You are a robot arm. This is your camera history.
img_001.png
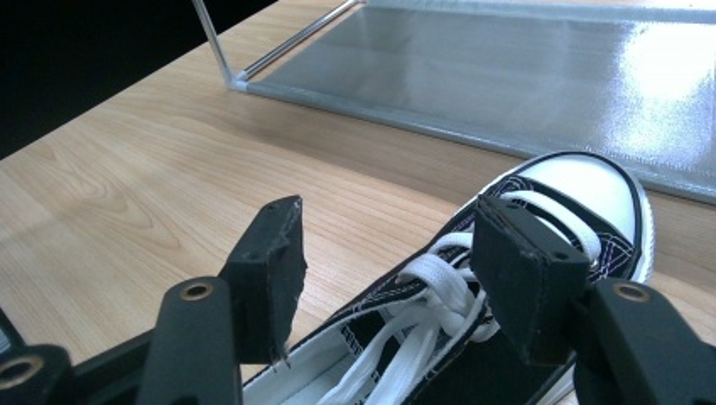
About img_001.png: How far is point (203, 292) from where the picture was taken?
6.9 cm

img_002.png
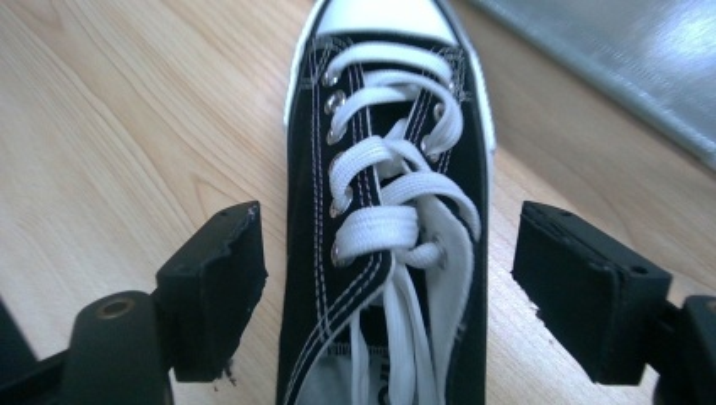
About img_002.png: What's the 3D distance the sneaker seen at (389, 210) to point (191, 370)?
5.9 cm

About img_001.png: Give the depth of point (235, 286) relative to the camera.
7.3 cm

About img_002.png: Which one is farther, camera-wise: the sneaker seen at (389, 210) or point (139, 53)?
point (139, 53)

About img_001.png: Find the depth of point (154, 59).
63.5 cm

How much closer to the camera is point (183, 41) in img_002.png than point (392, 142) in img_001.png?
9.2 cm

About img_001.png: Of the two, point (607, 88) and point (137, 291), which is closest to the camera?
point (137, 291)

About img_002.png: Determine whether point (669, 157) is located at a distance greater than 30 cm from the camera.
no

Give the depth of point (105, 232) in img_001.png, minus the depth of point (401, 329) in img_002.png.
19.1 cm

